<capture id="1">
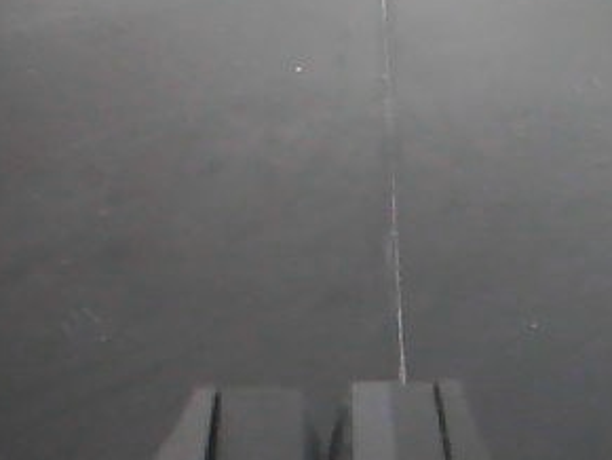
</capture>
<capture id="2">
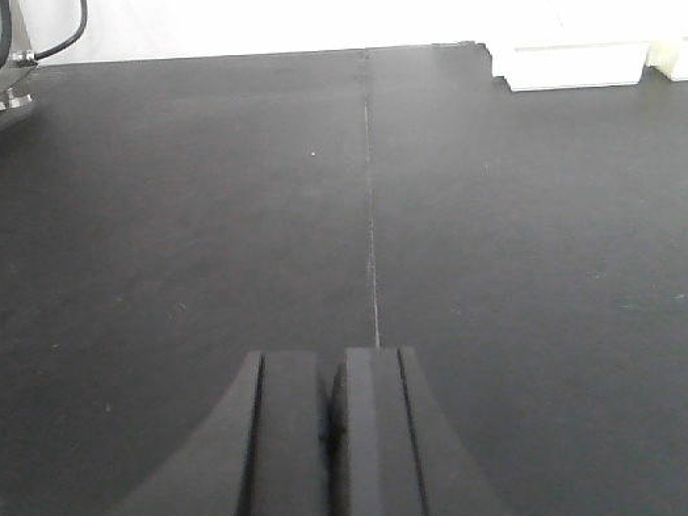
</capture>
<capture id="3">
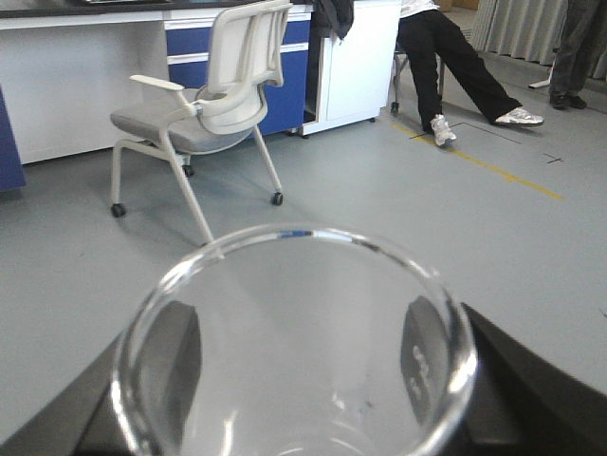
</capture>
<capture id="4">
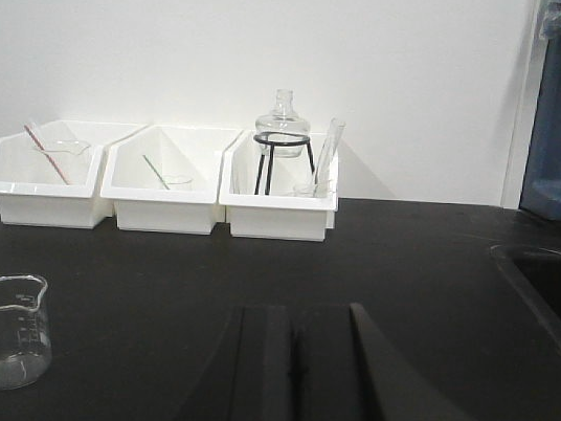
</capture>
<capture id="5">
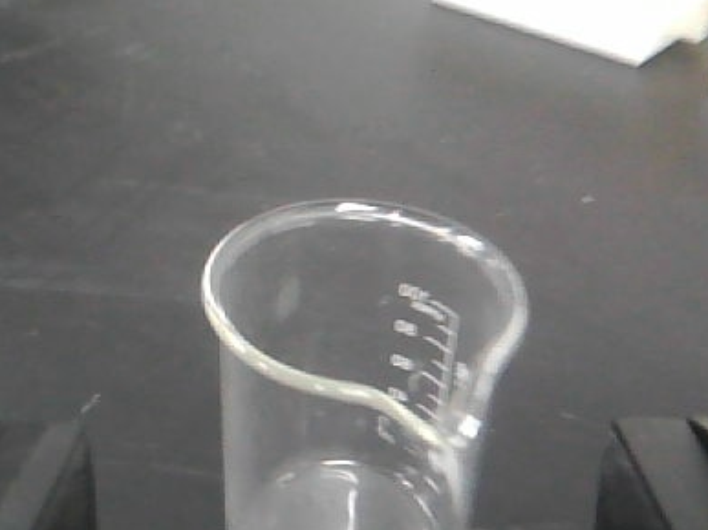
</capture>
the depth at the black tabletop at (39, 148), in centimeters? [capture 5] 34.1 cm, roughly.
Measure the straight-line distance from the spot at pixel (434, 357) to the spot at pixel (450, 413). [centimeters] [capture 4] Best guess: 43.1 cm.
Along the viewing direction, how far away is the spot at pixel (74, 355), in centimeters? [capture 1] I'd estimate 38.2 cm.
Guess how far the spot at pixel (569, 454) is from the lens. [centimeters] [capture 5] Roughly 23.3 cm from the viewpoint.
